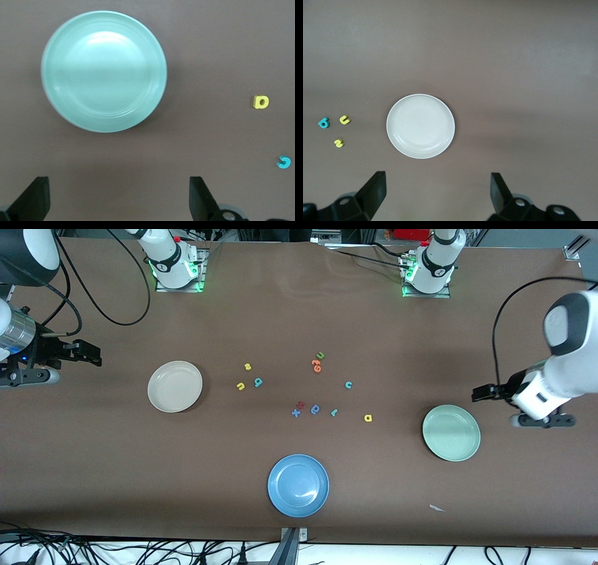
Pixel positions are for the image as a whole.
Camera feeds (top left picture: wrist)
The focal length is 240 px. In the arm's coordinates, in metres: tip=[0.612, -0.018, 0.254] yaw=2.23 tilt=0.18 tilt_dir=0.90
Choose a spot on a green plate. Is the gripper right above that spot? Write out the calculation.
Green plate: at (104, 71)
Where the gripper would land: (122, 90)
Offset right in the image ≈ -0.030 m
Offset up in the image ≈ 0.035 m
Image right, in the arm's axes = (cos(yaw), sin(yaw)) = (cos(2.23), sin(2.23)) = (-0.612, 0.790)
Image up, in the arm's axes = (-sin(yaw), cos(yaw)) = (-0.790, -0.612)
Move = offset right * image right + offset up * image up = -0.030 * (-0.612, 0.790) + 0.035 * (-0.790, -0.612) = (-0.009, -0.045) m
Target = tip + move = (0.612, -0.018) + (-0.009, -0.045) = (0.603, -0.063) m
Distance to move = sqrt((-0.009)^2 + (-0.045)^2) = 0.046 m
Lined up (within 0.02 m)? 0.046 >= 0.02, so no
